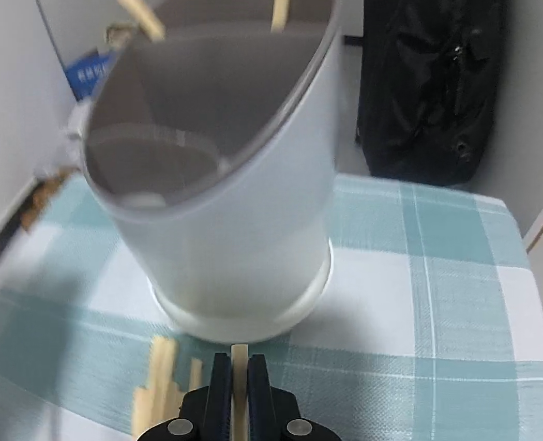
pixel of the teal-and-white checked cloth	column 439, row 336
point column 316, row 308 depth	184 millimetres
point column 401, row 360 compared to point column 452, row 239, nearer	point column 401, row 360
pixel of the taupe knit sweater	can't see any taupe knit sweater
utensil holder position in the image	column 232, row 212
